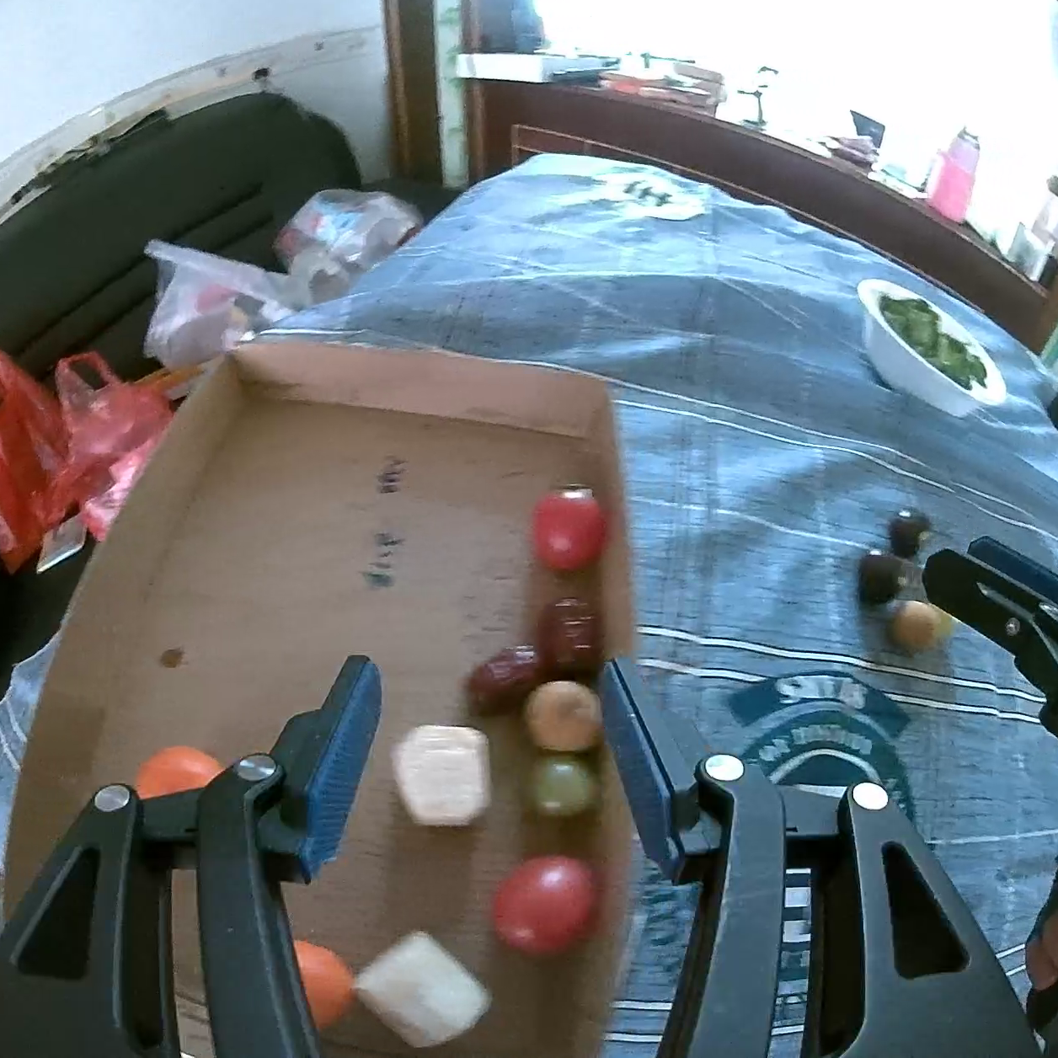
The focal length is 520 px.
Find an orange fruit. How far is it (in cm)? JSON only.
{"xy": [180, 766], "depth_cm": 13.4}
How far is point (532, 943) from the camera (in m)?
0.120
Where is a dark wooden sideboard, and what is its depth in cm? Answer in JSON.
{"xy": [517, 120], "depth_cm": 83.1}
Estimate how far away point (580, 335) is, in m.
0.315
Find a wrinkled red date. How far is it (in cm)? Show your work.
Location: (498, 683)
Edge pixels: (468, 689), (541, 672)
Span in pixels = sqrt((541 - 468)^2 + (689 - 672)^2) = 75 px
Real span ≈ 2.7 cm
Depth = focal length * real span / span in pixels = 520 * 2.7 / 75 = 18.7 cm
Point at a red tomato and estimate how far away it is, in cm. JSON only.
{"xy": [545, 904], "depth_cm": 12.5}
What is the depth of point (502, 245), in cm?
38.8
